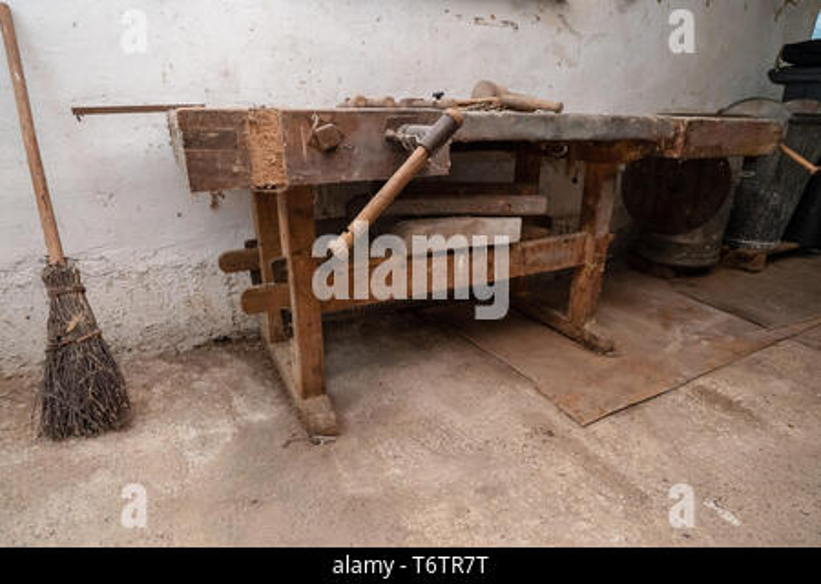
Is the wooden stretcher beam at (519, 267) farther from the camera than the workbench leg at (303, 316), or is it the other way around? Answer: wooden stretcher beam
Could you figure out which of the spot at pixel (592, 477) and the spot at pixel (451, 406) is farther away? Answer: spot at pixel (451, 406)
From where this photo was taken, how far away is the spot at pixel (285, 154) in m? Round it. Number only. Answer: 1.2
